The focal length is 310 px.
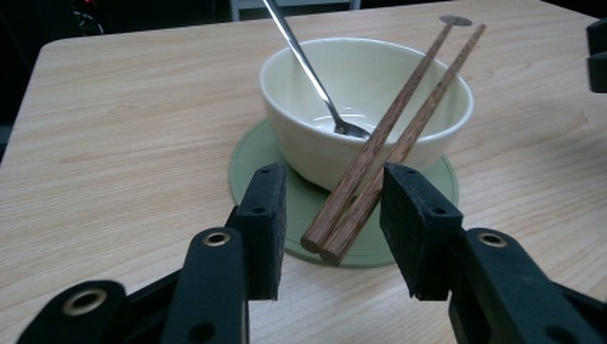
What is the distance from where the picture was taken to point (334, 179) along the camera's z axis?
16.7 cm

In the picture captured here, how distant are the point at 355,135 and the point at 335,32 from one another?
26.8 centimetres

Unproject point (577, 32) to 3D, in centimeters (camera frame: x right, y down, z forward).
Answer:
(41.6, -21.3, 47.0)

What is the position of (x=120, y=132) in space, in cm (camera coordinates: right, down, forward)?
(-14.2, -3.1, 24.0)

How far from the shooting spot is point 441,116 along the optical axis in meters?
0.192

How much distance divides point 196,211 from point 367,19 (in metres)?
0.399

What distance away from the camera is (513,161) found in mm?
241

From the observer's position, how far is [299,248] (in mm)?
172

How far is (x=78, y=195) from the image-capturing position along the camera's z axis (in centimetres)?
19.4

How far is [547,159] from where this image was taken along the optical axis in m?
0.244

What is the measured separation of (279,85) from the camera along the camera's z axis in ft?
0.658

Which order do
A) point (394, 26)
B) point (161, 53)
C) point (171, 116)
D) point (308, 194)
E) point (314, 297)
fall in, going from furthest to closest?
point (394, 26)
point (161, 53)
point (171, 116)
point (308, 194)
point (314, 297)

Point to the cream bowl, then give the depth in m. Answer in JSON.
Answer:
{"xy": [301, 136], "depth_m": 0.149}

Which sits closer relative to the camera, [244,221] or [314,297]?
[244,221]

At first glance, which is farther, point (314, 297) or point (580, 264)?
point (580, 264)

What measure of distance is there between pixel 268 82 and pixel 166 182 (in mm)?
95

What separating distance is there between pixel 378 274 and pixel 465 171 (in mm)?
115

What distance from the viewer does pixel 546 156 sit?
24.7cm
